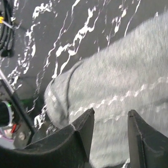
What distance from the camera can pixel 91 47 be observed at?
0.919 feet

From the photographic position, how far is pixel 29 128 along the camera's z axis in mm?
441

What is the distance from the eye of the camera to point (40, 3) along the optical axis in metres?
0.371

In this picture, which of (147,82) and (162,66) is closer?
(162,66)

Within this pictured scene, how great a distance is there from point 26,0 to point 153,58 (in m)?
0.324

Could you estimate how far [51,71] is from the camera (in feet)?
1.190

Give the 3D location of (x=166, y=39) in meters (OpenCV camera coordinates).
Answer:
(0.082, -0.044, 0.170)

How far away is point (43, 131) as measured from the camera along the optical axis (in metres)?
0.404

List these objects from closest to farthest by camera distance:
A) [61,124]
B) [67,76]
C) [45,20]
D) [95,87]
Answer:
[95,87] → [67,76] → [61,124] → [45,20]

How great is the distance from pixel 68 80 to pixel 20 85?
0.227 m

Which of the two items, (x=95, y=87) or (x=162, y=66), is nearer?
(x=162, y=66)

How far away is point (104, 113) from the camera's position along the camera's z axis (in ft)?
0.826

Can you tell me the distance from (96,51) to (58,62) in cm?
9.8

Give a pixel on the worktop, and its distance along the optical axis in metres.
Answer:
[79, 19], 0.294 metres

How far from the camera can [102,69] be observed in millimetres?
234

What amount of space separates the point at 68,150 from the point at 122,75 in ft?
0.522

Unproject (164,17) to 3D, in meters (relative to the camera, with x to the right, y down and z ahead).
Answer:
(0.079, -0.065, 0.168)

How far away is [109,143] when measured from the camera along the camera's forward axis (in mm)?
252
